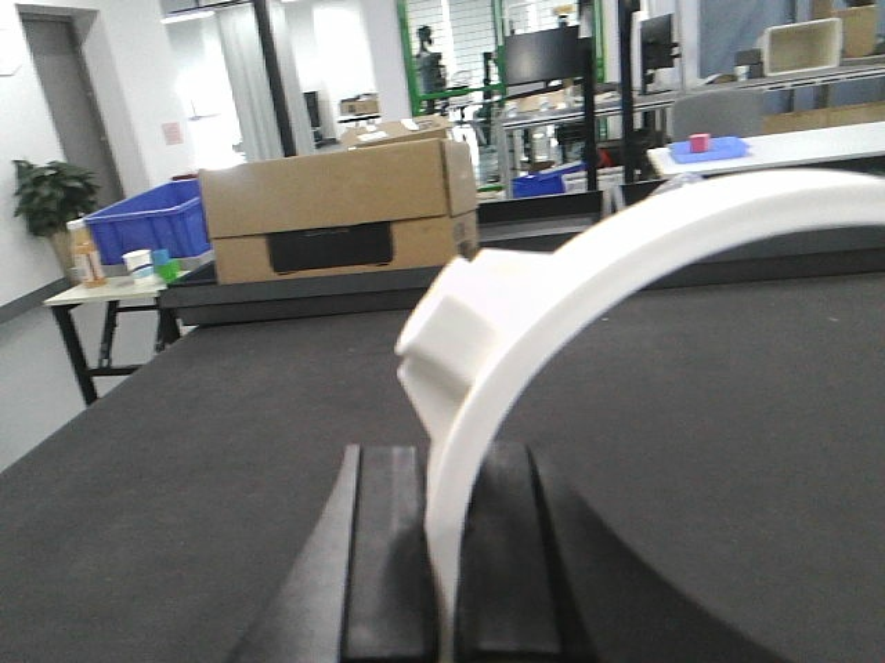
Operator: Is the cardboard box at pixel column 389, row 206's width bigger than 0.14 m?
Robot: Yes.
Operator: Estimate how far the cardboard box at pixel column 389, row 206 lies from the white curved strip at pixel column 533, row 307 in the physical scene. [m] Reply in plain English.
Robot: The white curved strip at pixel column 533, row 307 and the cardboard box at pixel column 389, row 206 are 1.100 m apart.
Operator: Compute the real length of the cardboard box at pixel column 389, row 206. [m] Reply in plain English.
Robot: Measured along its longest side, the cardboard box at pixel column 389, row 206 is about 0.487 m.
